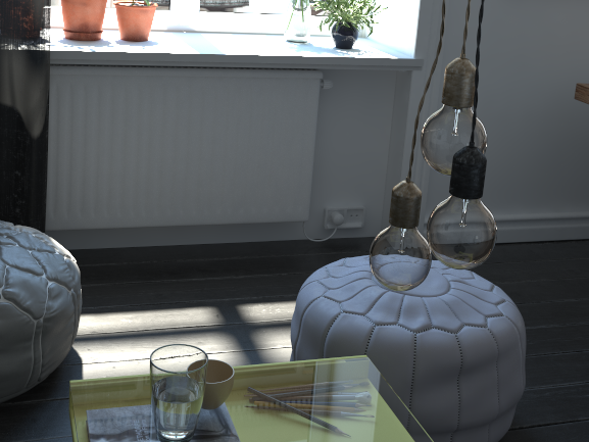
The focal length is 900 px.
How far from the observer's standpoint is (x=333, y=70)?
3422 mm

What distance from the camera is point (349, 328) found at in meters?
2.17

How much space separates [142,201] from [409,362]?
4.83 feet

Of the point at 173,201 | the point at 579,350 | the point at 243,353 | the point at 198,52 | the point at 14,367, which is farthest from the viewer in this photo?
the point at 173,201

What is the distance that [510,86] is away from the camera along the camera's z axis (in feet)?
11.7

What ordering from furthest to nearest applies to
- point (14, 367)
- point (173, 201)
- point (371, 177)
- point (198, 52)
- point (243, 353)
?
point (371, 177)
point (173, 201)
point (198, 52)
point (243, 353)
point (14, 367)

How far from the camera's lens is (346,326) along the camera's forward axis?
2180mm

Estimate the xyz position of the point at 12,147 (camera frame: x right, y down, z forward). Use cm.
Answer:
(-92, -24, 292)

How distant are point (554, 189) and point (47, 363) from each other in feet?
7.48

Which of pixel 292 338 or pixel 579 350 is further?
pixel 579 350

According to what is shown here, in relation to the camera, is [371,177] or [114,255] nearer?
[114,255]

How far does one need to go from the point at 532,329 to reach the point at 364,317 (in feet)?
3.43

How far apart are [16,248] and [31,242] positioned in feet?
0.24

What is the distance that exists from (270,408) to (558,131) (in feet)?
24.2

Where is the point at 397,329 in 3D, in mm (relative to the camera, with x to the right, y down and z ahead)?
(241, 249, 2156)

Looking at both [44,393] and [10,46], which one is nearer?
[44,393]

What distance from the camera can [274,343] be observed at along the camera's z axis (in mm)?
2798

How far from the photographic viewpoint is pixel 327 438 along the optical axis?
33.5 ft

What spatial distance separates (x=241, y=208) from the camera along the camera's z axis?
3406 mm

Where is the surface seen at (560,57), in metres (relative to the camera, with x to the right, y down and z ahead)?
(1.08, -0.66, 3.58)

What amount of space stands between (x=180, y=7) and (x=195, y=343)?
144 cm

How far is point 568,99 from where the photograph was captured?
3.66m

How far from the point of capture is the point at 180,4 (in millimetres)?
3510
